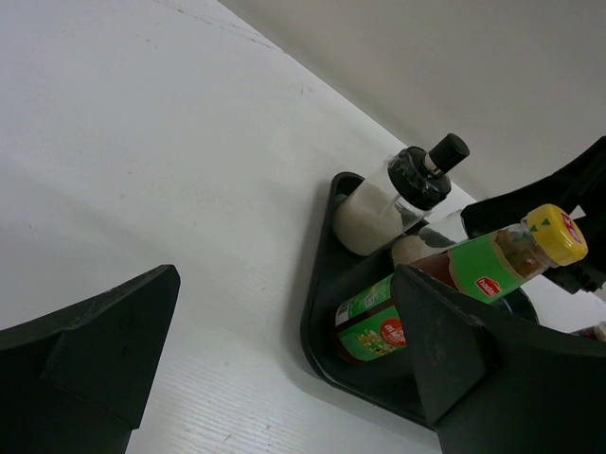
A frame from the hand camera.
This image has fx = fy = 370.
Question: how far is the black tray located at (344, 273) off the gripper centerline, left or right? Answer in a sentence.
Answer: It's 5.2 centimetres right.

Question: Forward distance along the approach axis, fingertips to the black tray located at (344, 273)? Answer in a sentence.
Answer: That'd be 11.6 centimetres.

